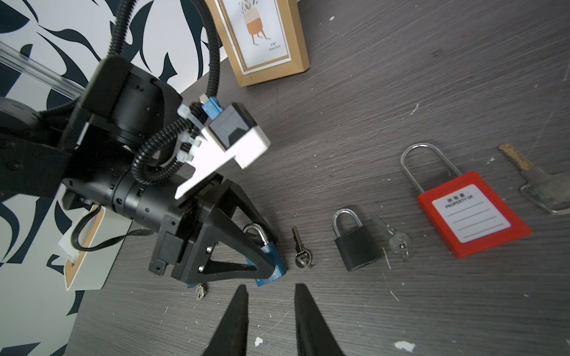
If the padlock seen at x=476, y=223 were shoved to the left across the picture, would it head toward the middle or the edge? the middle
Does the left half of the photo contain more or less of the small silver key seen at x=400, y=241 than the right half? less
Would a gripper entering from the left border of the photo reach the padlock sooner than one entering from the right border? no
